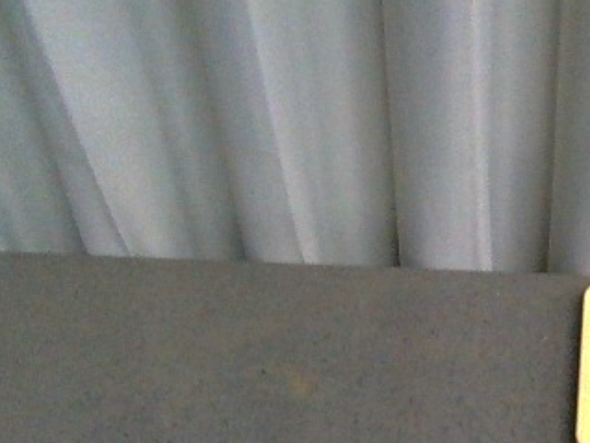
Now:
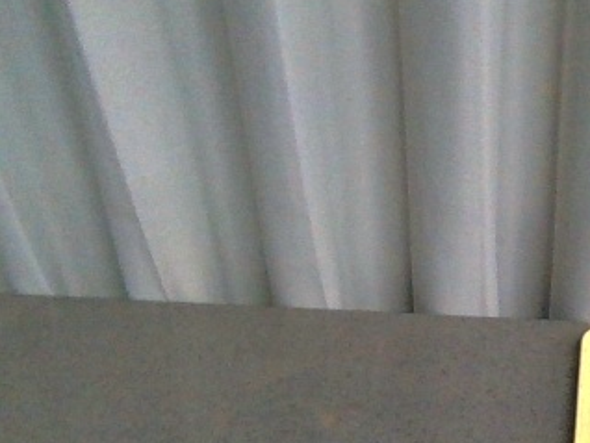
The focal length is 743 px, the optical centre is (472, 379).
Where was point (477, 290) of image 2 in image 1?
[469, 241]
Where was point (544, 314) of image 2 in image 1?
[542, 267]
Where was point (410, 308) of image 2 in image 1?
[396, 261]
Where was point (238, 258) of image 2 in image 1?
[204, 209]
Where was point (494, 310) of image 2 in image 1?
[487, 263]
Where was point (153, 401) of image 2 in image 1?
[109, 368]
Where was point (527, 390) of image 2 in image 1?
[524, 352]
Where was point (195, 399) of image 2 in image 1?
[156, 366]
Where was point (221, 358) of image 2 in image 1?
[187, 320]
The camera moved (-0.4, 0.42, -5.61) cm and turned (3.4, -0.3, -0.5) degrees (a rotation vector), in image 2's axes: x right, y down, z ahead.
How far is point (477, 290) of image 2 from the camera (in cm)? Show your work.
Match in image 1: (469, 241)
Lens distortion: small
Corrected for the turn = (469, 241) rotated by (-3.4, 0.3, 0.5) degrees = (474, 286)
Disparity in y = 286 - 290 = -4 px, too small to triangulate
Estimated depth ≈ 66.9 cm
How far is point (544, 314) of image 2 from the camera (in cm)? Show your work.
Match in image 1: (542, 267)
Lens distortion: small
Corrected for the turn = (542, 267) rotated by (-3.4, 0.3, 0.5) degrees = (546, 312)
Disparity in x = 546 - 544 = 2 px, too small to triangulate
Estimated depth ≈ 70.4 cm
